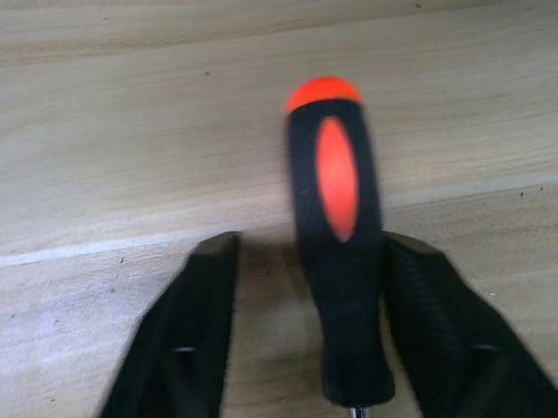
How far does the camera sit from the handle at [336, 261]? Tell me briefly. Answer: 3.5 in, roughly.
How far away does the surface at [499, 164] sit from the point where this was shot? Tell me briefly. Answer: 4.5 in, roughly.
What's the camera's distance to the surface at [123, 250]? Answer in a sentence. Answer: It's 4.2 in away.
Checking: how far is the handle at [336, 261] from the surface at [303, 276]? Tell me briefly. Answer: 0.7 in or so.
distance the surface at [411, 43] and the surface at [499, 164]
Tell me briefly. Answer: Somewhere around 2.1 in.
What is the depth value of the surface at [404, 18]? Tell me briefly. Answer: Approximately 4.9 in.
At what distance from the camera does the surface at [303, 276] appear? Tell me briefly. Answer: Looks like 4.0 in.
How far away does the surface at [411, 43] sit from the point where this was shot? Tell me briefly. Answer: Approximately 4.8 in.
